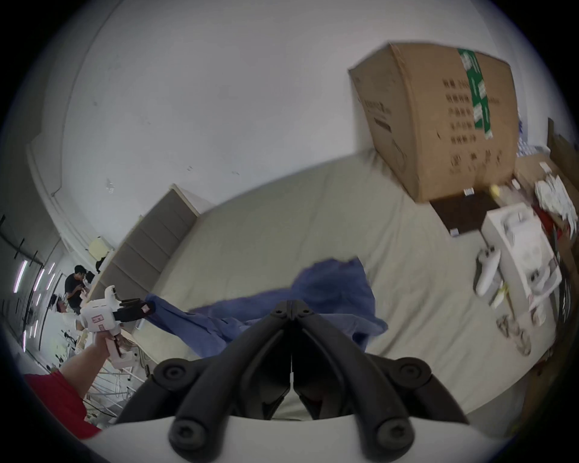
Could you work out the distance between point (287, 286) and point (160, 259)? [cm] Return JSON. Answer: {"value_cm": 106.4}
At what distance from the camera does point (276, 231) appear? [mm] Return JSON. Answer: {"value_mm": 683}
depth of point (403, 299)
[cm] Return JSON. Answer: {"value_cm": 29.9}
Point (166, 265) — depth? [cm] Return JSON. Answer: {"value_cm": 100.5}
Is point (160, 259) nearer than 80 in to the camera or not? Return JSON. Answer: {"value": true}
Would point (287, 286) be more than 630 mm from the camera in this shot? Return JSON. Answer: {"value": false}
